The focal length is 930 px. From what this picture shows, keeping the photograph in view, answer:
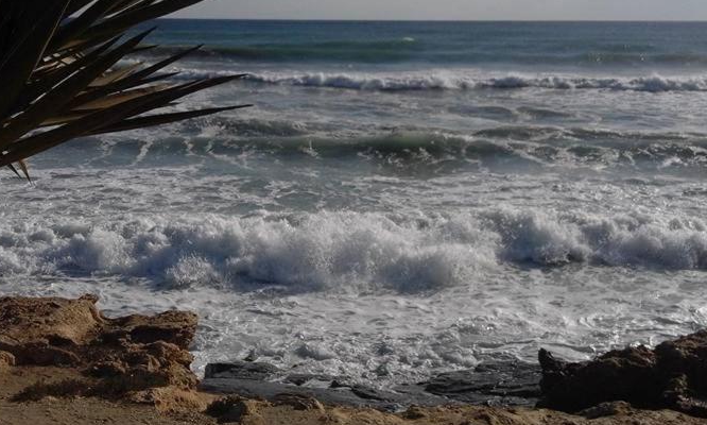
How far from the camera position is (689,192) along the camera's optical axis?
14.8 metres

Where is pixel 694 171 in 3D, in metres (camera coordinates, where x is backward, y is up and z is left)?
(-16.56, 0.73, -6.06)

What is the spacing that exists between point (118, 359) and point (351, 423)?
6.34 feet

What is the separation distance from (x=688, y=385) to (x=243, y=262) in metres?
5.52

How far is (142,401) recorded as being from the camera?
5931mm

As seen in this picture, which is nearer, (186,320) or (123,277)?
(186,320)

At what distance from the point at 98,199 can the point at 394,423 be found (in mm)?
8687

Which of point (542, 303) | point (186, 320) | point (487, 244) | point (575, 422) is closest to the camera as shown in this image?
point (575, 422)

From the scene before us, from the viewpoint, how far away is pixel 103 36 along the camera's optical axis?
2802 millimetres

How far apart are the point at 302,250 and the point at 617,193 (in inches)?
238

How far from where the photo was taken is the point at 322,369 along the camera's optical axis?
764cm

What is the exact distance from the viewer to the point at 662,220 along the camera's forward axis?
12.4 meters

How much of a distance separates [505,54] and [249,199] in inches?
1226

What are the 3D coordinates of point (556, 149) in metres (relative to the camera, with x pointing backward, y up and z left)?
(-18.43, 1.25, -4.03)

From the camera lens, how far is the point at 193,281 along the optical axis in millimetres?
10331

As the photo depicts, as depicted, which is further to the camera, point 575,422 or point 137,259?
point 137,259

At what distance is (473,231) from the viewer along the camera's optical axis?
39.0 ft

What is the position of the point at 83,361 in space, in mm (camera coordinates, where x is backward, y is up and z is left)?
(-6814, -1091, 1978)

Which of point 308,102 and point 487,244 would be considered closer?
point 487,244

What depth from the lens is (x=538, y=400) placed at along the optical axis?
6.91m

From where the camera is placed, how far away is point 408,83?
30.2 meters

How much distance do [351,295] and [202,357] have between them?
248cm

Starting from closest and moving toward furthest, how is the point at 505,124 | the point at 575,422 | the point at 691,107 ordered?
1. the point at 575,422
2. the point at 505,124
3. the point at 691,107
